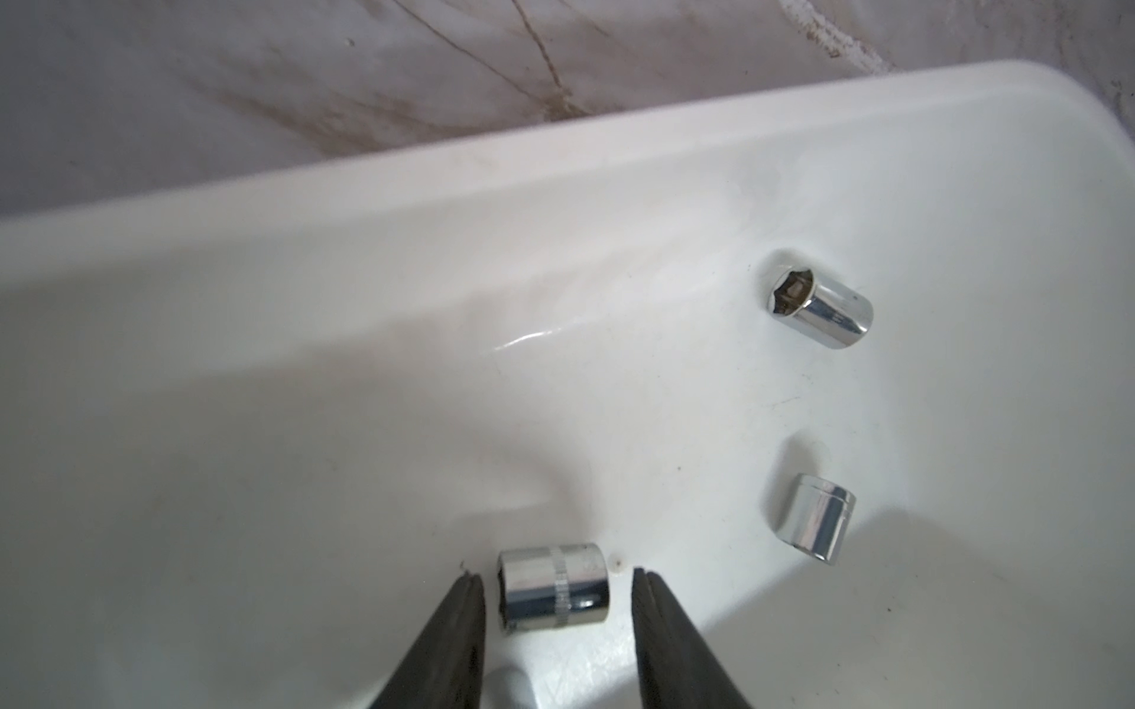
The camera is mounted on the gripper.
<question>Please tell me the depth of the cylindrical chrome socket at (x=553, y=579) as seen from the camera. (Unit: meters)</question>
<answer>0.095</answer>
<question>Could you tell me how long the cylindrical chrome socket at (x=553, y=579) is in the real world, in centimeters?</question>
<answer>2.6</answer>
